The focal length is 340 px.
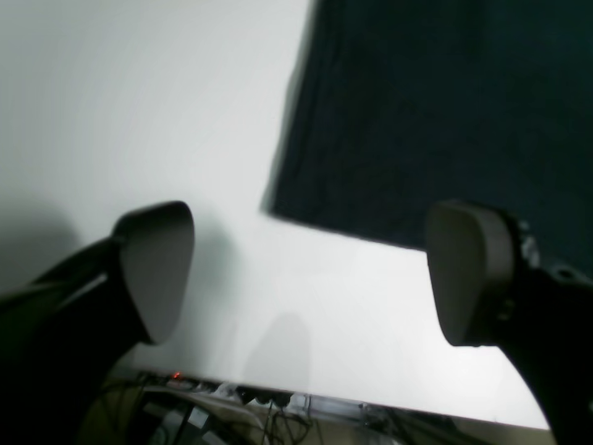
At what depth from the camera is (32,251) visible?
184 mm

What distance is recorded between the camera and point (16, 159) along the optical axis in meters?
0.198

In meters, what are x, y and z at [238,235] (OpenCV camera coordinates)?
(-0.033, 0.007, 0.196)

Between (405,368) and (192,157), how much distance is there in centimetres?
17.4

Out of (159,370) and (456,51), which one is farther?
(456,51)

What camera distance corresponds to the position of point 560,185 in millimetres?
224

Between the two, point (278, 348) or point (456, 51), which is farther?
point (456, 51)

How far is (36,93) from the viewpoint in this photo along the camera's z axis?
211 mm

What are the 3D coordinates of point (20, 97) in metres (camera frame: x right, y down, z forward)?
(-0.165, -0.075, 0.209)

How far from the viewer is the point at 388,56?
242 mm

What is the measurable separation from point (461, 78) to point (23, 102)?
290 mm

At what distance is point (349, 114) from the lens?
8.88 inches

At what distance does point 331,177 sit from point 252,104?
71mm

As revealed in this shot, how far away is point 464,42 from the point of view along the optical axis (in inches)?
9.95

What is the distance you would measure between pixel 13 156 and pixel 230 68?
13.8 cm

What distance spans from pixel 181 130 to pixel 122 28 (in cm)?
8.8

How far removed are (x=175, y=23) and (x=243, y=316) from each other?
0.664ft

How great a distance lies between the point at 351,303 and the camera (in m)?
0.190

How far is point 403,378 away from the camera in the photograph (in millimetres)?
181

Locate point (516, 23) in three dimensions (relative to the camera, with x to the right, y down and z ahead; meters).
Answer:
(0.180, -0.163, 0.264)
